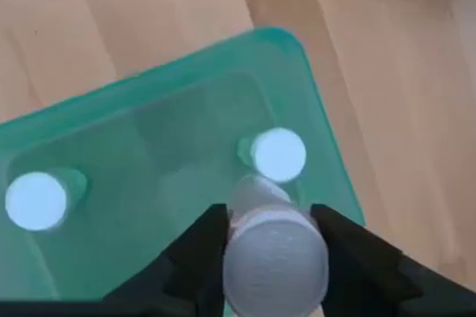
If the robot picked up the white cap at pixel [36, 202], it would carry it to the teal bin at pixel [147, 133] by moving it to the right in the frame.
The white cap at pixel [36, 202] is the target; the vertical direction the teal bin at pixel [147, 133] needs to travel in the image is down.
